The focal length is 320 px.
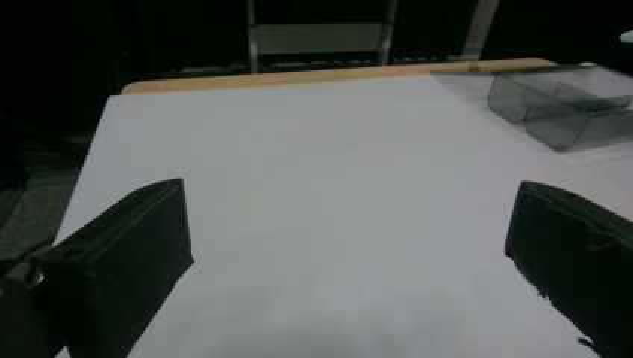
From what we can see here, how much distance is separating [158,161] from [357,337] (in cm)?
21.8

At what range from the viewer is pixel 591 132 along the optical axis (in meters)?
0.32

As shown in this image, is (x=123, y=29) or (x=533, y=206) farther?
(x=123, y=29)

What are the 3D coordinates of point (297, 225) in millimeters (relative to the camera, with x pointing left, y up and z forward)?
(12, -34, 231)

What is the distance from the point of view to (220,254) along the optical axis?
0.679ft

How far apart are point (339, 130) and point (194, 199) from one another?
168 millimetres

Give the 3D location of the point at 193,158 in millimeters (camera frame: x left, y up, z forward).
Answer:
(109, 18, 289)

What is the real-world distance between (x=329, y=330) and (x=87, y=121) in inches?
58.26

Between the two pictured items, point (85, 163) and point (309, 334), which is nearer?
point (309, 334)

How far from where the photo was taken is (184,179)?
0.27 meters

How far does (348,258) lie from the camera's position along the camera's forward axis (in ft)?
0.69

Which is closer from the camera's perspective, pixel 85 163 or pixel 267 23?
pixel 85 163

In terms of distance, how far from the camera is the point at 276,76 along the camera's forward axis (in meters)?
0.50

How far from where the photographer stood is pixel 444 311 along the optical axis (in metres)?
0.18

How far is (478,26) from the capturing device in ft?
7.50

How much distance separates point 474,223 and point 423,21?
2318mm

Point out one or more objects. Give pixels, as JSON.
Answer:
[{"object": "box", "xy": [568, 102]}]

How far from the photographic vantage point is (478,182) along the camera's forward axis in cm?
28.6
